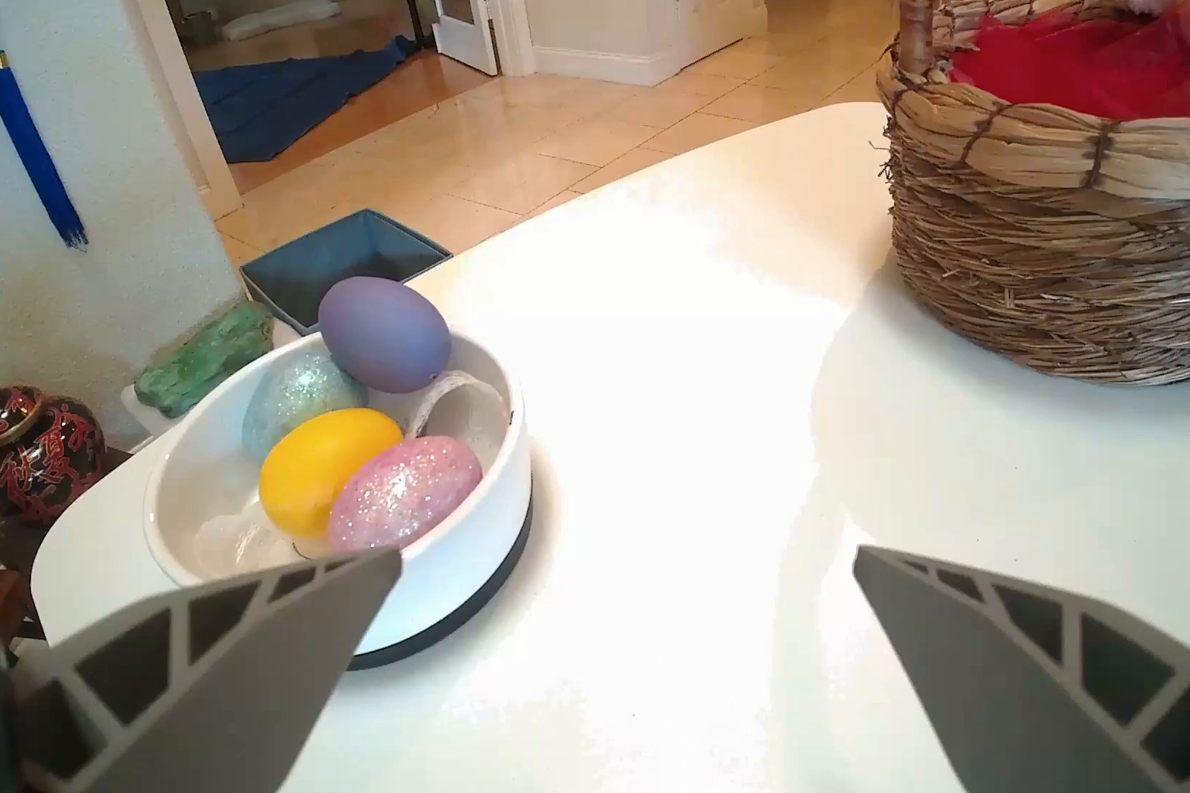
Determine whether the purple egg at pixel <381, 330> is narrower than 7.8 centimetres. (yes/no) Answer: yes
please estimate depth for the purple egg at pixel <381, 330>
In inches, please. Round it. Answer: about 10 inches
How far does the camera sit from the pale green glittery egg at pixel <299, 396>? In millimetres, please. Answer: about 259 millimetres
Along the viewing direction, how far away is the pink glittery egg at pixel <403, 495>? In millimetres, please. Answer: about 216 millimetres
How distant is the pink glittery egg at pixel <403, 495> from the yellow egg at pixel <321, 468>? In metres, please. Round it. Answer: about 0.04 metres
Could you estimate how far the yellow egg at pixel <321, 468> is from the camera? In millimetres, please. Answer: about 232 millimetres
